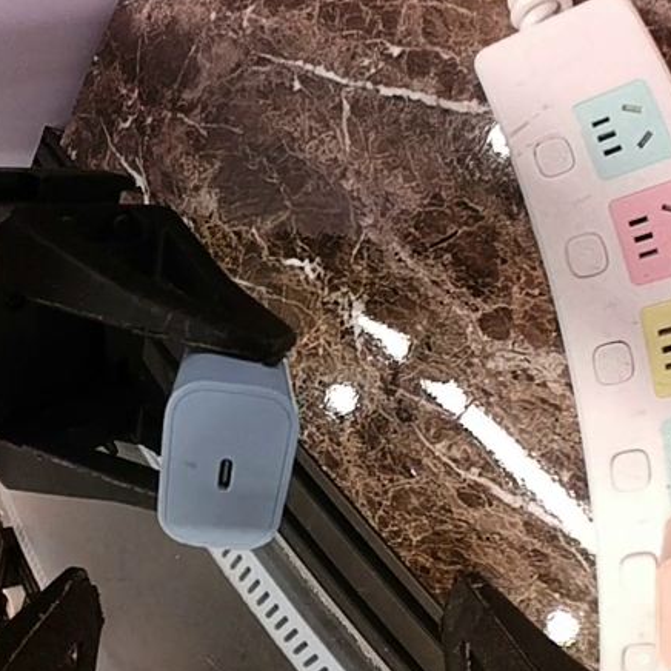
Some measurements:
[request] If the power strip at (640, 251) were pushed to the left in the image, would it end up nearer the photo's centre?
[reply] Yes
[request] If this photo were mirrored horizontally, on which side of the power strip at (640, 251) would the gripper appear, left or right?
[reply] Right
